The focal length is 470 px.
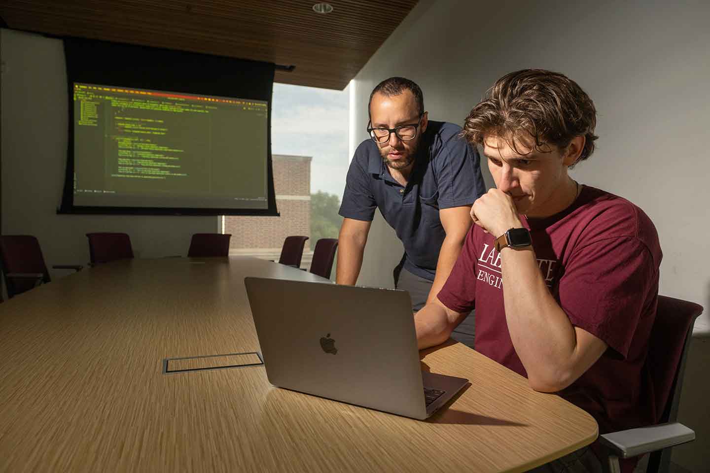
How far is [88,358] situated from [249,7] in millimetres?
4139

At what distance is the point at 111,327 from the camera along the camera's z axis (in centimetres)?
144

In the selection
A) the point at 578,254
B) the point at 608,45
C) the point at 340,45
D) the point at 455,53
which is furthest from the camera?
the point at 340,45

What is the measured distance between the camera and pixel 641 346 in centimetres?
106

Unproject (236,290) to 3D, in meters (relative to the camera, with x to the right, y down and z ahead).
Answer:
(-0.56, 0.26, 2.23)

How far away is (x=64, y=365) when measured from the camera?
1.06 meters

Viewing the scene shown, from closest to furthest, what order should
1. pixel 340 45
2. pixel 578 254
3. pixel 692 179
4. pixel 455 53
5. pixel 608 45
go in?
pixel 578 254 < pixel 692 179 < pixel 608 45 < pixel 455 53 < pixel 340 45

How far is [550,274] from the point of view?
1127mm

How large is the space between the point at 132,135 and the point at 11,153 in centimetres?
131

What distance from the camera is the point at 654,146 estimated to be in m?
2.43

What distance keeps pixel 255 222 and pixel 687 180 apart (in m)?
22.2

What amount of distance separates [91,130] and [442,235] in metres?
4.79

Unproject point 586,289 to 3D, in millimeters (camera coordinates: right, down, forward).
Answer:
(481, 110, 971)

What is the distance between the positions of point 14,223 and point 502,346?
5.95 metres

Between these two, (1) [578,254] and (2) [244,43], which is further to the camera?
(2) [244,43]

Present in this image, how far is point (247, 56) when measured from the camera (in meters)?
5.73

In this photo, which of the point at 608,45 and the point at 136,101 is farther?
the point at 136,101

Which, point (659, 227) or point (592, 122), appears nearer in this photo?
point (592, 122)

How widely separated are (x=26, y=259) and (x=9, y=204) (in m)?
2.17

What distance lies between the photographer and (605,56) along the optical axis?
2756mm

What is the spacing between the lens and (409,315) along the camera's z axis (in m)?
0.72

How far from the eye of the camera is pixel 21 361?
1085 millimetres

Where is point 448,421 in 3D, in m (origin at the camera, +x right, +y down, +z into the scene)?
(0.16, 0.31, 0.78)
